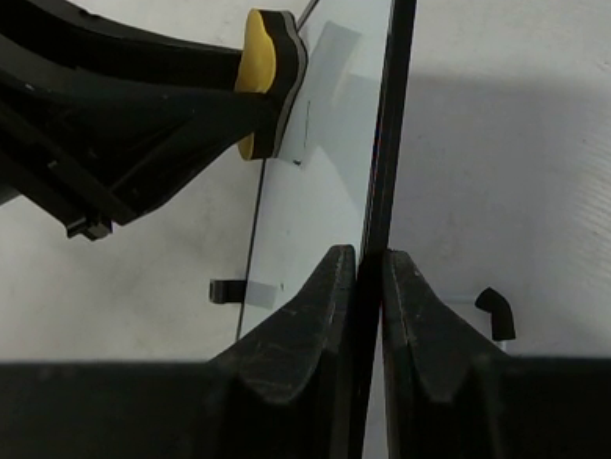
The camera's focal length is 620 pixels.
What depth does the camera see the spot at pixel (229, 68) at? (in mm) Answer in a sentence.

That's 292 mm.

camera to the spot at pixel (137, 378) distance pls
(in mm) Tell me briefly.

About 35 mm from the camera.

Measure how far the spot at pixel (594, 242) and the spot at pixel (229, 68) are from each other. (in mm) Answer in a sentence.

They're about 188 mm apart.

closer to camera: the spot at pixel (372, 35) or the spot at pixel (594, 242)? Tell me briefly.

the spot at pixel (372, 35)

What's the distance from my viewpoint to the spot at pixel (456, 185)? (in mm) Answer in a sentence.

That's 307 mm.

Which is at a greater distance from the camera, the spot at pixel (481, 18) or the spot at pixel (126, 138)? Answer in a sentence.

I think the spot at pixel (481, 18).

